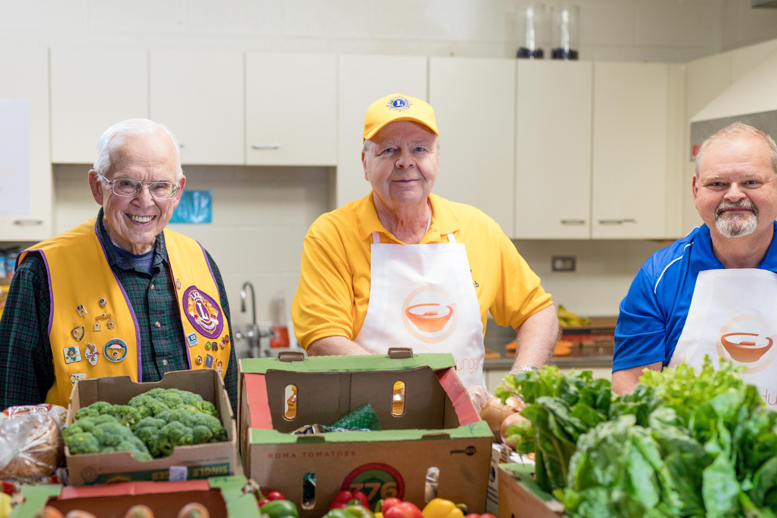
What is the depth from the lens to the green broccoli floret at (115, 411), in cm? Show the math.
Edges: (80, 408), (141, 418)
Actual size across the view ≈ 10.1 cm
Apparent size = √((141 − 80)² + (418 − 408)²) = 62 px
Focal length ≈ 750 px
Distance = focal length × actual size / apparent size = 750 × 10.1 / 62 = 122.2 cm
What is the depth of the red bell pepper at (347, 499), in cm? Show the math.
Edges: (330, 503), (368, 503)
Actual size across the view ≈ 5.9 cm
Apparent size = 368 − 330 = 38 px
Distance = focal length × actual size / apparent size = 750 × 5.9 / 38 = 116.4 cm
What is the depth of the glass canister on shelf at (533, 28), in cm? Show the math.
Edges: (531, 4), (531, 58)
Actual size across the view ≈ 26.4 cm
Apparent size = 58 − 4 = 54 px
Distance = focal length × actual size / apparent size = 750 × 26.4 / 54 = 366.7 cm
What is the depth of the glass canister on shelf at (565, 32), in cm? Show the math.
Edges: (565, 5), (565, 59)
Actual size across the view ≈ 26.7 cm
Apparent size = 59 − 5 = 54 px
Distance = focal length × actual size / apparent size = 750 × 26.7 / 54 = 370.8 cm
